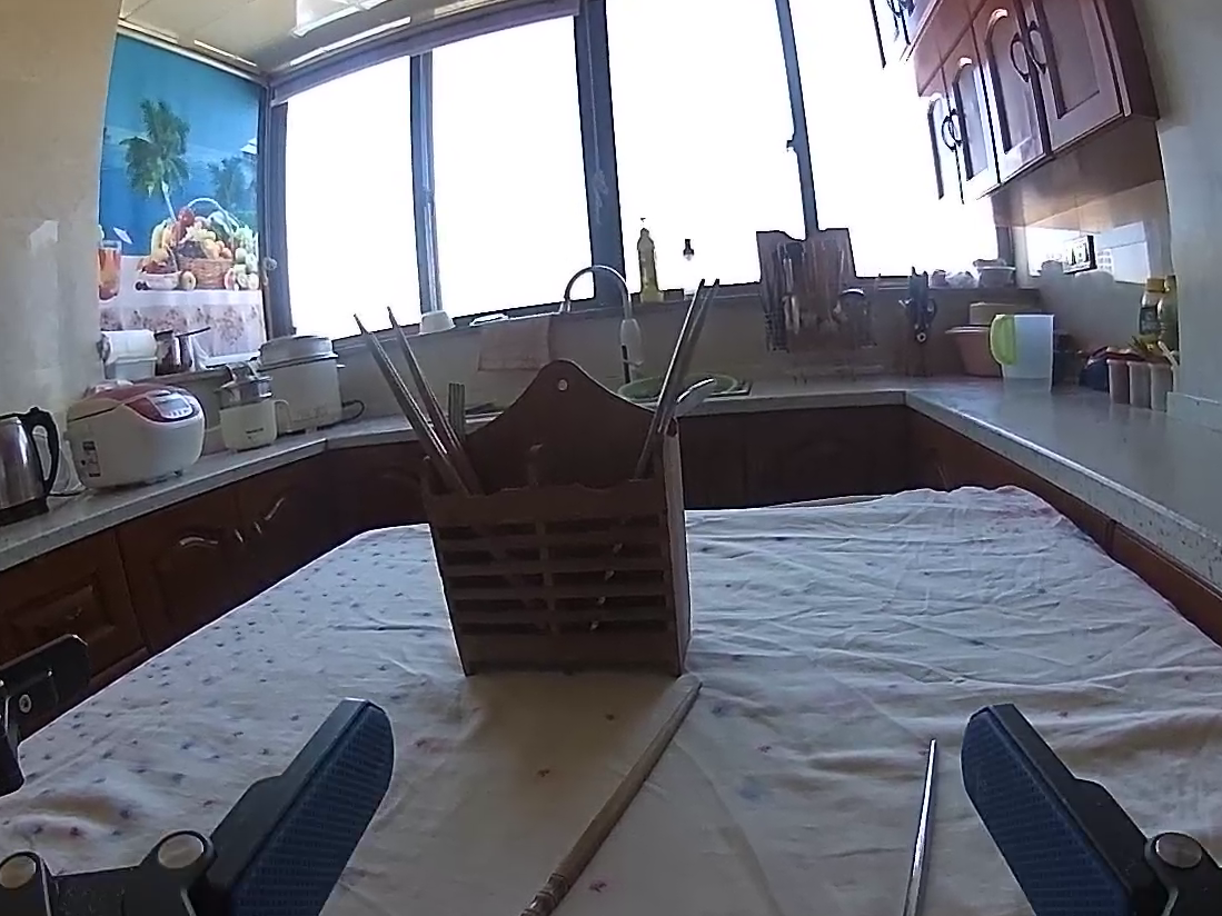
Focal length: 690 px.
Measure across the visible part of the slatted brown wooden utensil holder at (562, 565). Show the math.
Real span ≈ 19.1 cm
Edge pixels: (545, 366), (564, 668)
Span in the image = √((564 - 545)² + (668 - 366)²) = 303 px
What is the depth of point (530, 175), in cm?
211.7
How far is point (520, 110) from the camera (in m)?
2.06
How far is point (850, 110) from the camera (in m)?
1.92
